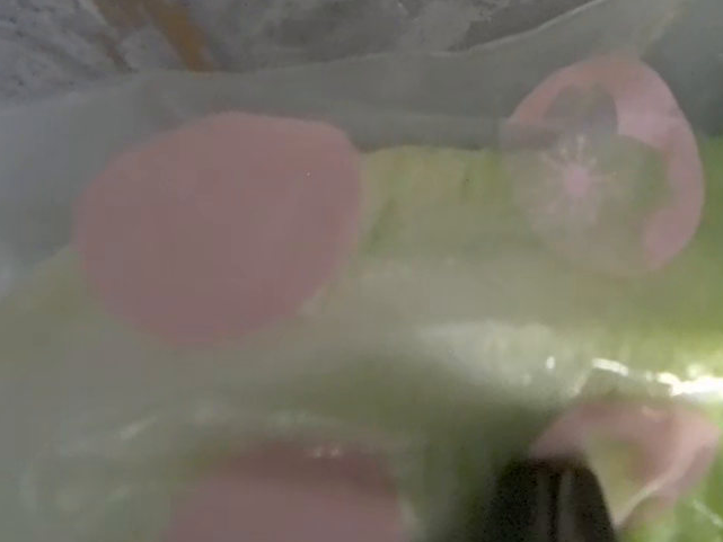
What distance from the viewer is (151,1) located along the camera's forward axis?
0.13m

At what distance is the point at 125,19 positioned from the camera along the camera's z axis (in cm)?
12.8

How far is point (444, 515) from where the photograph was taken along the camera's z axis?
100mm

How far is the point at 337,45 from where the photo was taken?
0.13 m

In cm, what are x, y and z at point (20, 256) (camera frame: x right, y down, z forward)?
(-5.0, -0.4, 13.6)

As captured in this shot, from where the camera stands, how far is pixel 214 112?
0.440 feet

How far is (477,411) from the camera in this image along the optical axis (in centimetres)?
9.9

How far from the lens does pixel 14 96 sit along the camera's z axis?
0.426 feet

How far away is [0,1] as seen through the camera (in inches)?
4.94

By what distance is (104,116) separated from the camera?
0.434 feet
